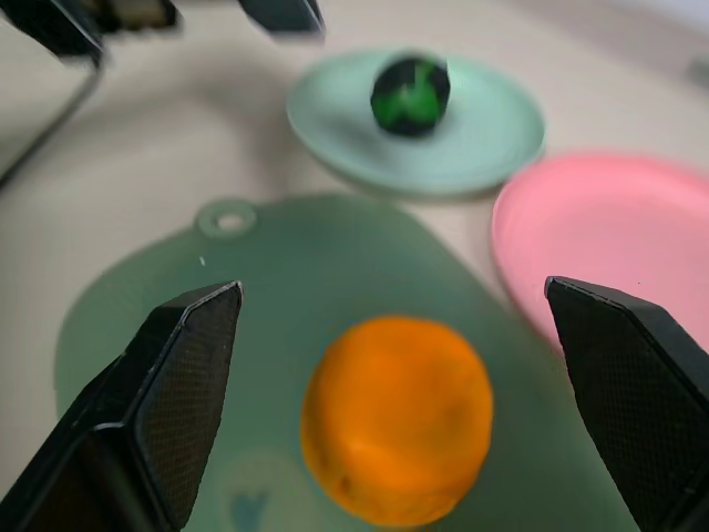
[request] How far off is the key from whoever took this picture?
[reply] This image doesn't seem to have a key in it.
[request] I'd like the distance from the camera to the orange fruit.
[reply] 13.6 cm
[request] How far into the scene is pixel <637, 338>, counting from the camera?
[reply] 7.0 cm
